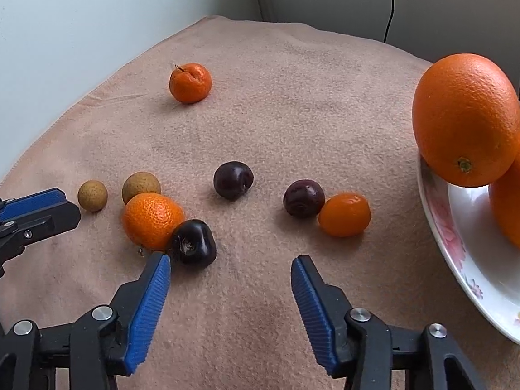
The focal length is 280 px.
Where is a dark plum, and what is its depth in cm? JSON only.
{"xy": [305, 198], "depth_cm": 15.0}
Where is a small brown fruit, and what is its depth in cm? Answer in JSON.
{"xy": [141, 182], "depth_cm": 18.0}
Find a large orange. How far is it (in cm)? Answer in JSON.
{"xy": [458, 135], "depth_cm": 8.6}
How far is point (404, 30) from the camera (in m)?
0.311
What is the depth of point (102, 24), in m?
0.294
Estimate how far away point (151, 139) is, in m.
0.242
